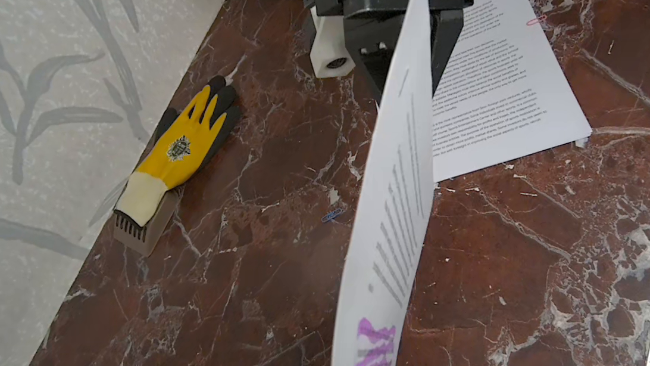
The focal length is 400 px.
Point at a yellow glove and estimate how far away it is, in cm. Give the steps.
Location: (182, 149)
Edges: (126, 215), (233, 90)
Span in the image = sqrt((233 - 126)**2 + (215 - 90)**2) = 165 px
Actual span ~ 23.1 cm
Distance from the camera = focal length * actual span / span in the image = 400 * 23.1 / 165 = 56.0 cm
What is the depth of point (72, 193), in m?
0.622
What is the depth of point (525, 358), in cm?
36.9
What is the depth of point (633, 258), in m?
0.366
